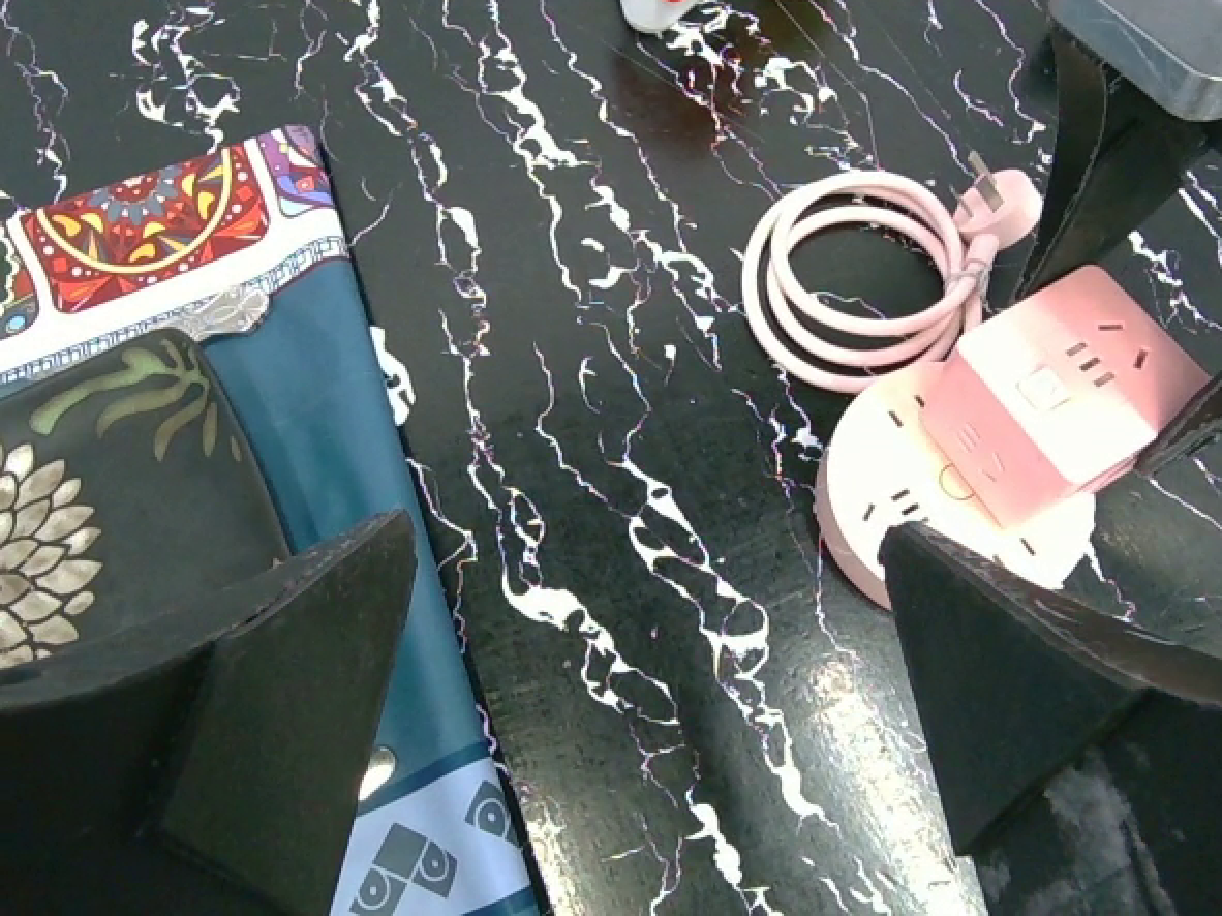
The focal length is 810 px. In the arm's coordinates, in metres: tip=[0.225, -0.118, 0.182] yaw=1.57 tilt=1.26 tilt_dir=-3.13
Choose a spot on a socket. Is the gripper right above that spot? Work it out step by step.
Socket: pixel (883, 476)
Spot straight below the gripper: (675, 651)
Gap right in the picture ≈ 0.079 m
Gap up in the picture ≈ 0.060 m
Picture right, in the arm's axes = (cos(yaw), sin(yaw)) = (cos(1.57), sin(1.57)) = (0.001, 1.000)
Picture up, in the arm's axes = (-sin(yaw), cos(yaw)) = (-1.000, 0.001)
Move = gap right × picture right + gap up × picture up = 0.079 × (0.001, 1.000) + 0.060 × (-1.000, 0.001) = (-0.060, 0.079) m
Goal = tip + move = (0.225, -0.118) + (-0.060, 0.079) = (0.165, -0.039) m
Length of the move = √((-0.060)² + 0.079²) = 0.099 m
Lined up (within 0.02 m)? 0.099 ≥ 0.02, so no
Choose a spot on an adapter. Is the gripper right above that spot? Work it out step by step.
Adapter: pixel (1049, 398)
Spot straight below the gripper: (675, 651)
Gap right in the picture ≈ 0.118 m
Gap up in the picture ≈ 0.065 m
Picture right, in the arm's axes = (cos(yaw), sin(yaw)) = (cos(1.57), sin(1.57)) = (0.001, 1.000)
Picture up, in the arm's axes = (-sin(yaw), cos(yaw)) = (-1.000, 0.001)
Move = gap right × picture right + gap up × picture up = 0.118 × (0.001, 1.000) + 0.065 × (-1.000, 0.001) = (-0.065, 0.118) m
Goal = tip + move = (0.225, -0.118) + (-0.065, 0.118) = (0.160, 0.000) m
Length of the move = √((-0.065)² + 0.118²) = 0.135 m
Lined up (within 0.02 m)? 0.135 ≥ 0.02, so no
